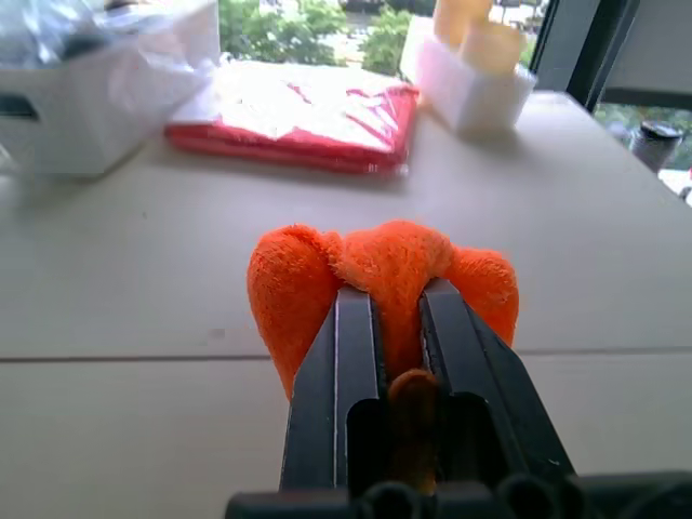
Of the two, the spot at pixel column 463, row 172 and the fuzzy orange plush toy at column 380, row 280, which is closest to the camera?
The fuzzy orange plush toy at column 380, row 280.

What's the distance to the spot at pixel column 318, row 175 from the camera position?
The camera is 34.9 centimetres from the spot at pixel column 318, row 175.

What's the depth of the spot at pixel column 627, row 183 in this frame?
I'd say 39.5 centimetres.

The spot at pixel column 306, row 135 is how far from the camera?
35.7 centimetres, roughly.

If I drew a straight line from the fuzzy orange plush toy at column 380, row 280 to the spot at pixel column 318, row 175, how long would it be?
~27.1 centimetres

